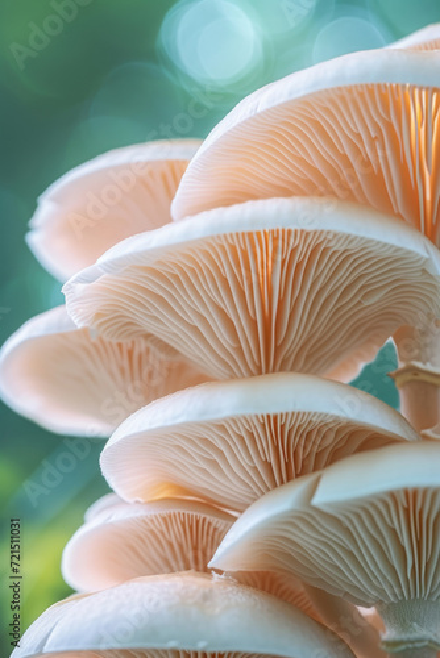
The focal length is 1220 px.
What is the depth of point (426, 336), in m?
0.268
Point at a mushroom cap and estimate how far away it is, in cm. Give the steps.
Location: (245, 438)
Edge pixels: (103, 462), (395, 412)
Span in the image = sqrt((395 - 103)^2 + (462 - 412)^2) = 296 px
Real span ≈ 6.0 cm
Distance from the camera = focal length * real span / span in the image = 1220 * 6.0 / 296 = 24.7 cm
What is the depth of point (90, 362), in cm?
29.4
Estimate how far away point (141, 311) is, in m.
0.264
